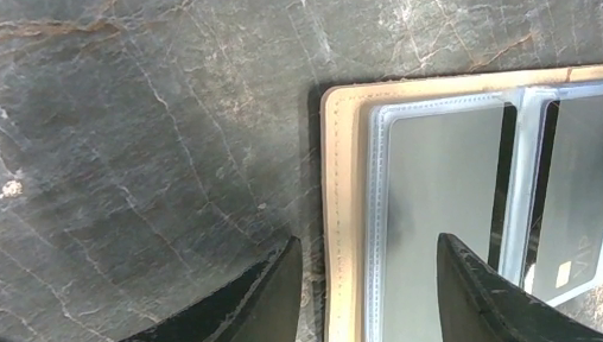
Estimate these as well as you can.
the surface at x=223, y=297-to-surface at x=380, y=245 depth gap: 5.7 centimetres
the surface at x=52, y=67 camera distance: 11.7 centimetres
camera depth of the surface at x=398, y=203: 15.4 centimetres
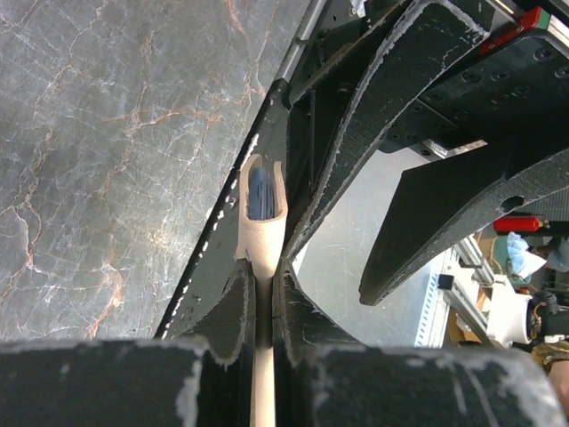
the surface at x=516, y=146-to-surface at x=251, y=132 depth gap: 23.9 centimetres
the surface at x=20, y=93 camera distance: 23.7 centimetres
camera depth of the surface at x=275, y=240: 11.9 centimetres
